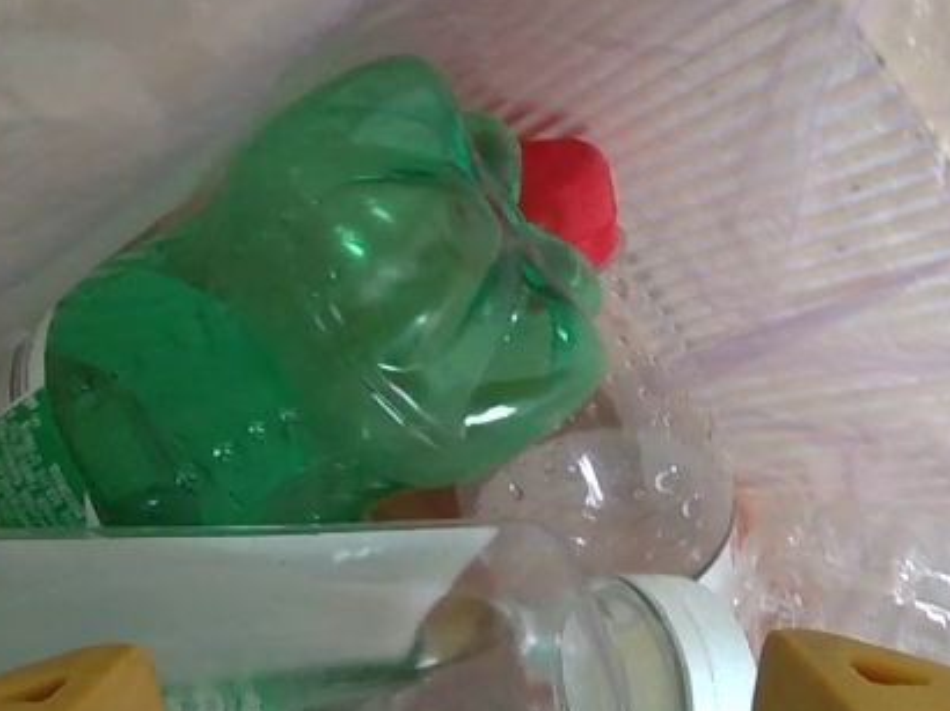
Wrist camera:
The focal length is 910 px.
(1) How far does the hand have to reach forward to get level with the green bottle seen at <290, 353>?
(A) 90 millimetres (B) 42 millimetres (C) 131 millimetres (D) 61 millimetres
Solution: (B)
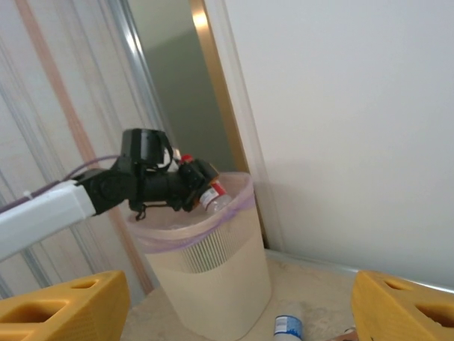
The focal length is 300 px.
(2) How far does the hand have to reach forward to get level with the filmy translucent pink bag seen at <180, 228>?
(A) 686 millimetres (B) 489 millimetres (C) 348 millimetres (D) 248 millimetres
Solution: (C)
